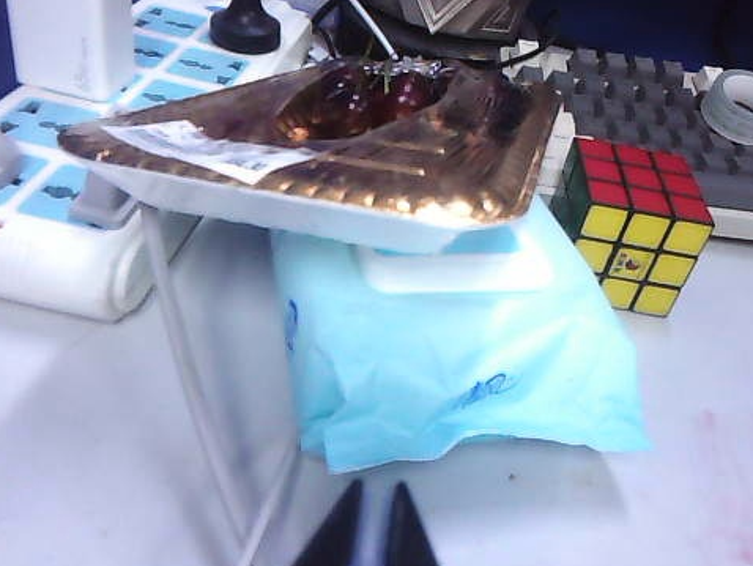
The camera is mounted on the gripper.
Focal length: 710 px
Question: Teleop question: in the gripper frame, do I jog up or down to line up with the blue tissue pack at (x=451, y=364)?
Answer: Down

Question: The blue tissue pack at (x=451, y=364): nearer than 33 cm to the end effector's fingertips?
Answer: Yes

